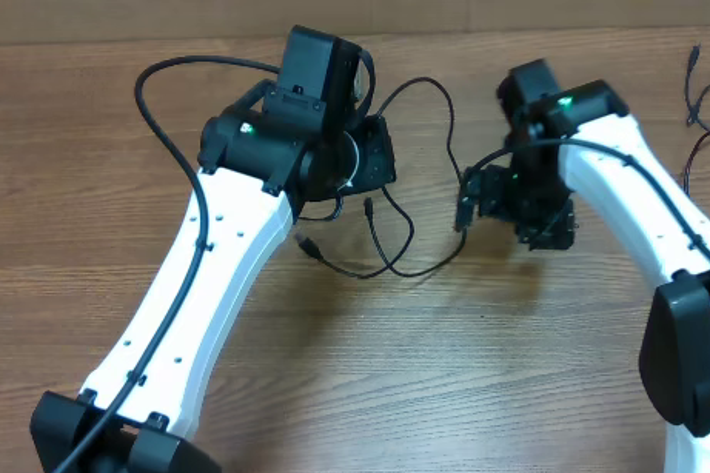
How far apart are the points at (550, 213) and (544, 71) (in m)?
0.163
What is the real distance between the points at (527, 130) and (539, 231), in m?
0.178
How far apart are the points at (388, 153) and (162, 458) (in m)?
0.357
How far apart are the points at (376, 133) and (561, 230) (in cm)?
25.5
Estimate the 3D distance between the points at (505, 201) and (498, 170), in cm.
4.3
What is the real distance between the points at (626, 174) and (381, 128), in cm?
22.7
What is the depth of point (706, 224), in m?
0.523
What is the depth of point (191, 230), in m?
0.467
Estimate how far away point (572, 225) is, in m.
0.820
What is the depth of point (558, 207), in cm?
80.0
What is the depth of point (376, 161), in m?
0.660
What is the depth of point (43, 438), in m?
0.412
